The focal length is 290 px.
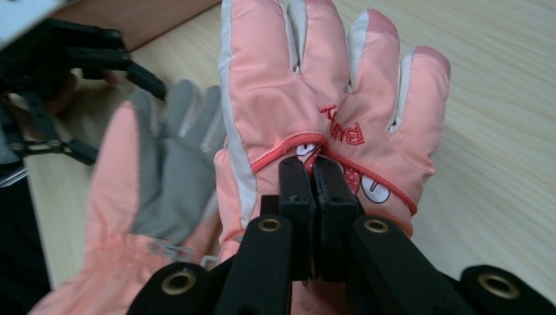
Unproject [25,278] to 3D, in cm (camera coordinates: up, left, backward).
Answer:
(-13.0, 26.9, -30.3)

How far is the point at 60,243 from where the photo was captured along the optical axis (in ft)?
0.76

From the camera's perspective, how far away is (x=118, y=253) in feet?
0.60

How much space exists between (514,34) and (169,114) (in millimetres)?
314

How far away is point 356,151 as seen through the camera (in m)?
0.12

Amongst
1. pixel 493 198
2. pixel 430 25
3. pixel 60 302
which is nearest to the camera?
pixel 60 302

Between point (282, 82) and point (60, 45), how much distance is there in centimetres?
23.0

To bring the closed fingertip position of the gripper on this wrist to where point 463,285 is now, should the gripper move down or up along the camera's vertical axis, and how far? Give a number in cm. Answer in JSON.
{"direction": "down", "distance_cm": 1.8}

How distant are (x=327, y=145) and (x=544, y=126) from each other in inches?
8.21

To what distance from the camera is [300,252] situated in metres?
0.08

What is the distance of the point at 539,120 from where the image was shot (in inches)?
8.45

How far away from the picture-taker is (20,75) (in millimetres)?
219

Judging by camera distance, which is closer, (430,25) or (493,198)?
(493,198)

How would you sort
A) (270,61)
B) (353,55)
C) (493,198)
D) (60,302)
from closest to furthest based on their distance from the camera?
(270,61)
(353,55)
(60,302)
(493,198)

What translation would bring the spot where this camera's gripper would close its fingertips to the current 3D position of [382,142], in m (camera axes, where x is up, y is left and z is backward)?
(0.013, -0.035, -0.006)

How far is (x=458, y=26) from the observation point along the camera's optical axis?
0.888ft

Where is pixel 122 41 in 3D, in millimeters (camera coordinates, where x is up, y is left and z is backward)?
(109, 145, -265)

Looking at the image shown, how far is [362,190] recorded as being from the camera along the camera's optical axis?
109mm

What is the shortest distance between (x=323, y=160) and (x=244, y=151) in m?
0.03

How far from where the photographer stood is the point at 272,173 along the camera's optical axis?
10.8 centimetres

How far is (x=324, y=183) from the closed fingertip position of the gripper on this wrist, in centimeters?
2.7

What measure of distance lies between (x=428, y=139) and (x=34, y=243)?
41.0 centimetres

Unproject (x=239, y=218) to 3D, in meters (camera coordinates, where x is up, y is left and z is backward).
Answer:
(-0.025, 0.016, -0.117)

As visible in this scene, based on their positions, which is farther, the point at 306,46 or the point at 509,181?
the point at 509,181

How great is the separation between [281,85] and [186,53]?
0.25 m

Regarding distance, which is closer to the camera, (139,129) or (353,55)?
(353,55)

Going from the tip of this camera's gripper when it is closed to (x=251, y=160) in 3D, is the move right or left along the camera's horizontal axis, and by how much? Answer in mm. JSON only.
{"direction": "left", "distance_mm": 19}
